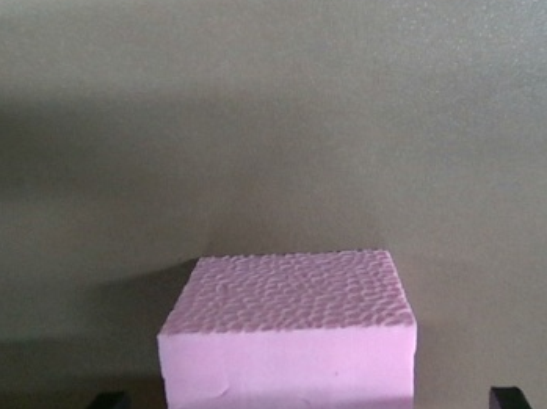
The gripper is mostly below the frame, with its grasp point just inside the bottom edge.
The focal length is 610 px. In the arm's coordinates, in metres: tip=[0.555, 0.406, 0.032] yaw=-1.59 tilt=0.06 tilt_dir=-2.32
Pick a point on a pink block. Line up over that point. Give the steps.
Pink block: pixel (292, 397)
Where the gripper would land: (311, 400)
Gap right in the image ≈ -0.003 m
Gap up in the image ≈ 0.016 m
Image right, in the arm's axes = (cos(yaw), sin(yaw)) = (cos(-1.59), sin(-1.59)) = (-0.019, -1.000)
Image up, in the arm's axes = (-sin(yaw), cos(yaw)) = (1.000, -0.019)
Move = gap right · image right + gap up · image up = -0.003 · (-0.019, -1.000) + 0.016 · (1.000, -0.019) = (0.016, 0.003) m
New position = tip + move = (0.555, 0.406) + (0.016, 0.003) = (0.571, 0.409) m
Distance to move = √(0.016² + 0.003²) = 0.016 m
Lined up before moving (within 0.02 m)? 0.016 < 0.02, so yes
